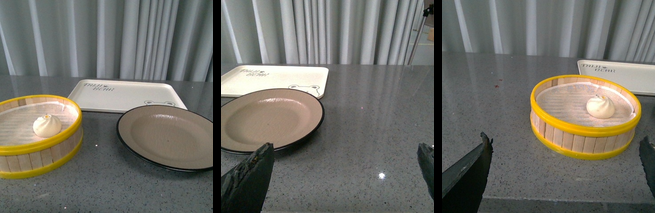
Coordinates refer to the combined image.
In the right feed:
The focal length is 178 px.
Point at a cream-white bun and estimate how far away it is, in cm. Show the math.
Location: (600, 107)
Opposite edges: (586, 106), (614, 106)
Size in pixels = 614 - 586 = 28 px
Physical size ≈ 5.7 cm
Distance = focal length * physical size / size in pixels = 178 * 5.7 / 28 = 36.2 cm
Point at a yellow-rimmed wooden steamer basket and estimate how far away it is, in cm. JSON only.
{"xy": [584, 142], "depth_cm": 27.9}
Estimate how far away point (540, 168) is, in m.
0.279
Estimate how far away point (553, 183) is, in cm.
25.7
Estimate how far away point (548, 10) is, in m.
0.715
